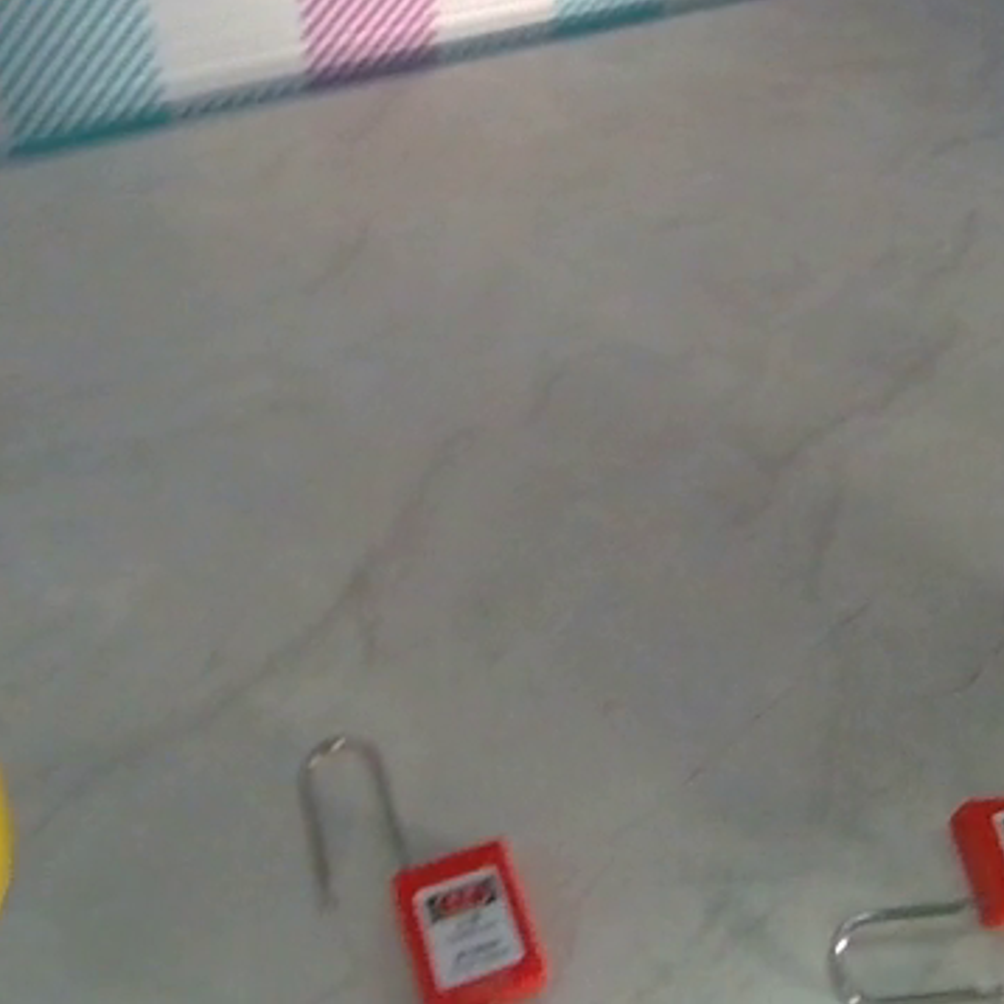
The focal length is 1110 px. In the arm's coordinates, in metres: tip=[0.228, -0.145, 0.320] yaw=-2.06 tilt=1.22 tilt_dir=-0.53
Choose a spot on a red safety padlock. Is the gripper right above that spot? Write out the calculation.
Red safety padlock: pixel (461, 901)
Spot straight below the gripper: below the image
Error right in the image ≈ -0.002 m
Error up in the image ≈ 0.085 m
Image right, in the arm's axes = (cos(yaw), sin(yaw)) = (cos(-2.06), sin(-2.06)) = (-0.470, -0.883)
Image up, in the arm's axes = (-sin(yaw), cos(yaw)) = (0.883, -0.470)
Move = error right · image right + error up · image up = -0.002 · (-0.470, -0.883) + 0.085 · (0.883, -0.470) = (0.076, -0.038) m
New position = tip + move = (0.228, -0.145) + (0.076, -0.038) = (0.304, -0.183) m
Distance to move = √(0.076² + (-0.038)²) = 0.085 m
Lined up (within 0.02 m)? 0.085 ≥ 0.02, so no
